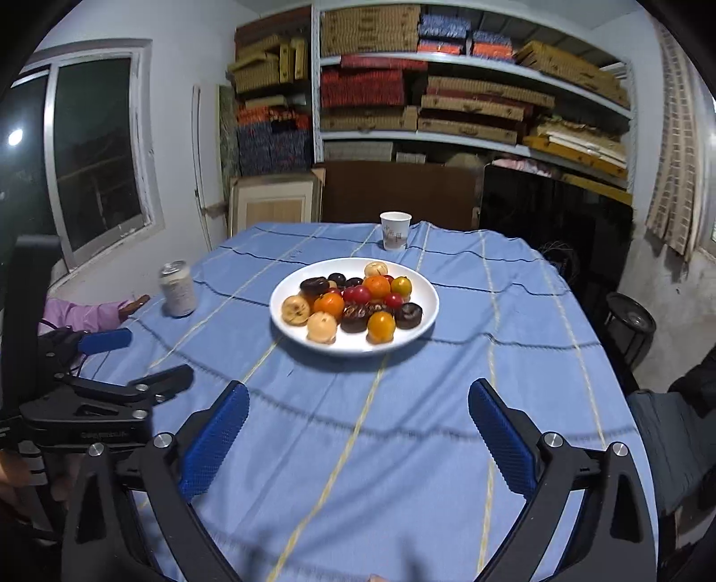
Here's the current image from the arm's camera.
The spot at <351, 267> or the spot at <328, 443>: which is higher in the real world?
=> spot at <351, 267>
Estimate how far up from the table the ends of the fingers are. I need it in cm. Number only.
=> 15.3
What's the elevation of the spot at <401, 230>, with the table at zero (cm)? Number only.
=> 5.2
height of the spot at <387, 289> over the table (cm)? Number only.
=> 3.4
